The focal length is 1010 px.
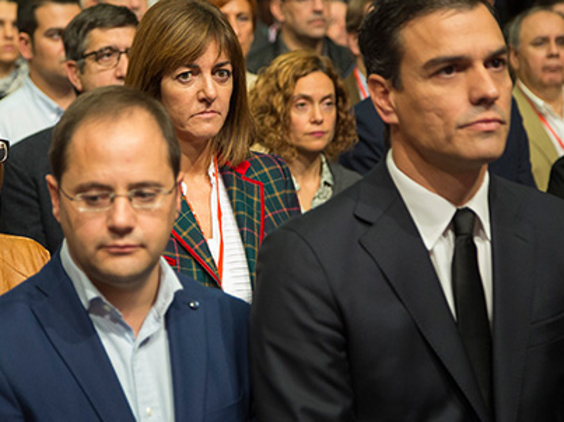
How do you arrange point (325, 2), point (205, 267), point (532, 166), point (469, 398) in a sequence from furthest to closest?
point (325, 2)
point (532, 166)
point (205, 267)
point (469, 398)

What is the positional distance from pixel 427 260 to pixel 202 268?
0.82 m

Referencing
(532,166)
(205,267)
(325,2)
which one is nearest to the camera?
(205,267)

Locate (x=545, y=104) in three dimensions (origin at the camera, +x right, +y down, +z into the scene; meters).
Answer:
(1.42, -0.58, 5.56)

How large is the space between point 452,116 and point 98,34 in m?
2.54

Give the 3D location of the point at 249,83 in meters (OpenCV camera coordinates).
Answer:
(-0.16, -0.65, 5.09)

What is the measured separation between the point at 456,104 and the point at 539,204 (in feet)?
1.12

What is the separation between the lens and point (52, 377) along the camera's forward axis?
1856 millimetres

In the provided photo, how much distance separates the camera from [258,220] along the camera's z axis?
9.44 feet

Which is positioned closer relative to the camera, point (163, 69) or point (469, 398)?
point (469, 398)

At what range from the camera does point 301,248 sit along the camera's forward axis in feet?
6.56

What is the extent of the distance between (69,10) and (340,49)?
2.09 metres

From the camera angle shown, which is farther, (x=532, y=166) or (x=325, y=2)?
(x=325, y=2)

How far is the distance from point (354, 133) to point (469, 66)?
269 centimetres

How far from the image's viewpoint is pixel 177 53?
2.77 metres

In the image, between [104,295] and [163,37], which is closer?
[104,295]

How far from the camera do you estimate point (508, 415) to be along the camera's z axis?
1.98 m

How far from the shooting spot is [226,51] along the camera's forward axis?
285 centimetres

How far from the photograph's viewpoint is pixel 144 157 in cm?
189

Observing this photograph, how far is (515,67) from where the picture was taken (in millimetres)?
5784

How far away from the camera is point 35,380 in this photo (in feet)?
6.06

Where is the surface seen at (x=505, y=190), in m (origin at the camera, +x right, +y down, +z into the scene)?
(0.48, -0.04, 2.21)

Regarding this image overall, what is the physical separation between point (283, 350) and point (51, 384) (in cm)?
45
